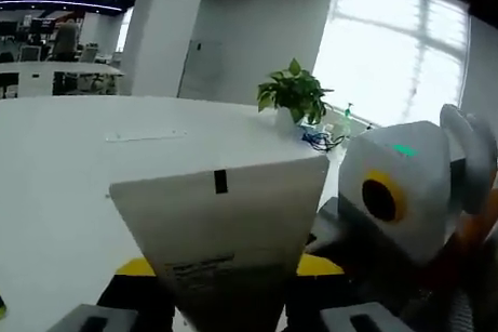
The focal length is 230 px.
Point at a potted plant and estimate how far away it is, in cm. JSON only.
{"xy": [295, 93], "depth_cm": 107.7}
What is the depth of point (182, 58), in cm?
285.6
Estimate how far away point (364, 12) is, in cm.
191.2
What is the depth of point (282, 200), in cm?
6.4
